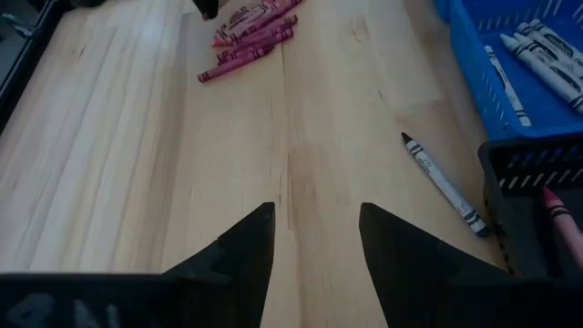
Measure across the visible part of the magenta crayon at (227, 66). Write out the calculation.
Real span ≈ 9.1 cm
Edge pixels: (198, 79), (273, 46)
Span in the image = √((273 − 198)² + (79 − 46)²) = 82 px
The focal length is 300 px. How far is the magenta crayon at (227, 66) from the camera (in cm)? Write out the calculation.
Distance from the camera = focal length × real span / span in the image = 300 × 9.1 / 82 = 33.3 cm
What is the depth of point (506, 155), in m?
0.163
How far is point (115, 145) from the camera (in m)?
0.317
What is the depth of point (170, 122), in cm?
31.1
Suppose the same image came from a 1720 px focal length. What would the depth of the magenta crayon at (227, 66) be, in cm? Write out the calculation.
Distance from the camera = focal length × real span / span in the image = 1720 × 9.1 / 82 = 190.9 cm
